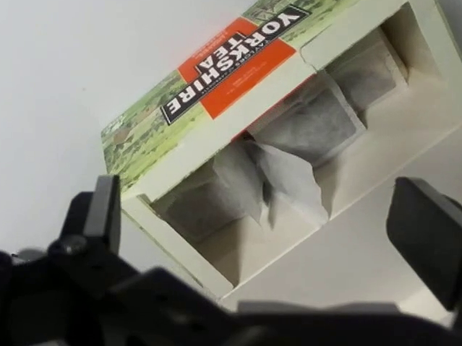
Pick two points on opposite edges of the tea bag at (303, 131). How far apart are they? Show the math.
Real size ~ 6.4 cm
Endpoints: (280, 150), (345, 98)
Apparent size = sqrt((345 - 280)**2 + (150 - 98)**2) = 83 px
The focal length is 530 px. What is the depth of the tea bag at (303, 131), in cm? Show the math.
Distance = focal length * real size / apparent size = 530 * 6.4 / 83 = 40.9 cm
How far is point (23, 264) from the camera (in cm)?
11.7
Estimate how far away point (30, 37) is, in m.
0.41
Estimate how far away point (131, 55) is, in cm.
42.8
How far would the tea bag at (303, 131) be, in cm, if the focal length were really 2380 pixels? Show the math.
Distance = focal length * real size / apparent size = 2380 * 6.4 / 83 = 183.5 cm
